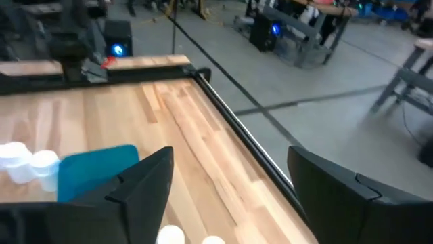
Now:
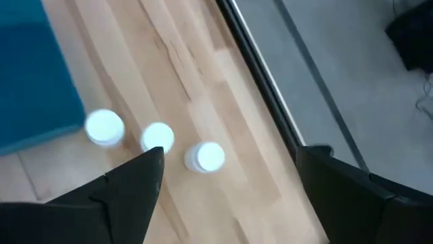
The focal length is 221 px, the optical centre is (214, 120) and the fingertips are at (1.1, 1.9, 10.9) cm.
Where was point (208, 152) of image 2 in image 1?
out of view
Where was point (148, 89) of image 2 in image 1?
[200, 215]
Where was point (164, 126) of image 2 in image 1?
[216, 237]
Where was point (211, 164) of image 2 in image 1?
out of view
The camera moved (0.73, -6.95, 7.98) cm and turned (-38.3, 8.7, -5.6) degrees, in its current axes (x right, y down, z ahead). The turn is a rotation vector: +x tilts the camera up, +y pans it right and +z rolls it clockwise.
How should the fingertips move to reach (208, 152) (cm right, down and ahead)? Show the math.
Same point in image 1: out of view, so can't triangulate
Depth ≈ 27.3 cm
Right of the camera ≈ -0.9 cm
Down from the camera ≈ 4.0 cm
Offset = (right, down, depth) − fingertips = (-0.9, 4.0, 27.3) − (1.1, 1.9, 10.9) = (-2.0, 2.1, 16.4) cm
Would the fingertips close on that exact spot? no
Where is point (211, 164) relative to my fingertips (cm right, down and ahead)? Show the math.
Same point in image 1: out of view, so can't triangulate
Depth ≈ 27.1 cm
Right of the camera = (x − centre x) × depth ÷ focal length = (211 − 214) × 27.1 ÷ 221 = -0.4 cm
Down from the camera = (y − centre y) × depth ÷ focal length = (164 − 120) × 27.1 ÷ 221 = 5.4 cm
Offset = (right, down, depth) − fingertips = (-0.4, 5.4, 27.1) − (1.1, 1.9, 10.9) = (-1.5, 3.5, 16.2) cm
Would the fingertips close on that exact spot? no
